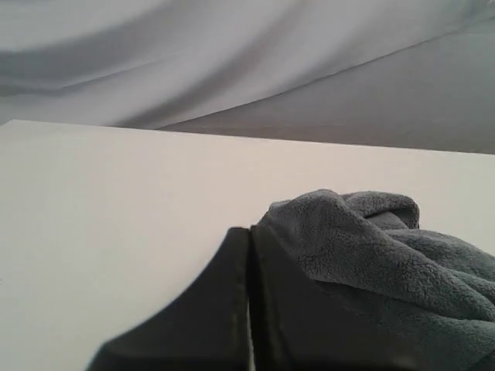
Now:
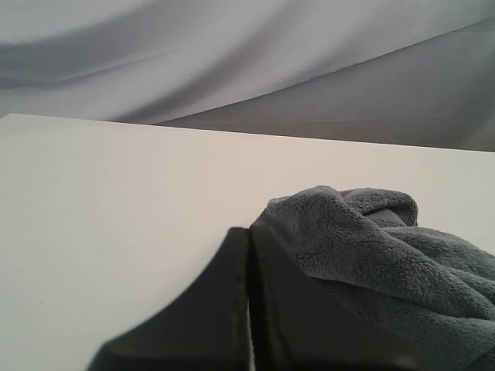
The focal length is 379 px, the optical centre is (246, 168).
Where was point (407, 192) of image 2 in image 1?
[409, 194]
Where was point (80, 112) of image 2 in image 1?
[81, 118]
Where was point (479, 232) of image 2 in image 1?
[481, 232]
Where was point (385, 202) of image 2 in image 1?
[387, 205]
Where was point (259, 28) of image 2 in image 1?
[258, 33]
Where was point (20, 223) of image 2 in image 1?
[21, 229]
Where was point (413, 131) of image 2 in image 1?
[413, 133]
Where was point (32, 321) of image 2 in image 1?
[34, 326]
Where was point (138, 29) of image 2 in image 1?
[137, 35]
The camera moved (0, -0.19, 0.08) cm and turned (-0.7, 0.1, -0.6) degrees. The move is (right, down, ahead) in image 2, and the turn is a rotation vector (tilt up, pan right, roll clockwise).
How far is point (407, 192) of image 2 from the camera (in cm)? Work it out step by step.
Same point in image 1: (409, 194)
Lens distortion: small
Without the rotation = (409, 194) rotated by (0.7, -0.1, 0.6) degrees = (408, 191)
Parallax in x = 408 - 407 = 1 px, too small to triangulate
Depth by eye ≈ 53.3 cm
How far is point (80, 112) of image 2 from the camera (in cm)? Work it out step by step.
Same point in image 1: (81, 118)
Lens distortion: small
Without the rotation = (81, 118) rotated by (0.7, -0.1, 0.6) degrees = (80, 112)
Parallax in x = 80 - 80 = 0 px, too small to triangulate
Depth by eye ≈ 109.1 cm
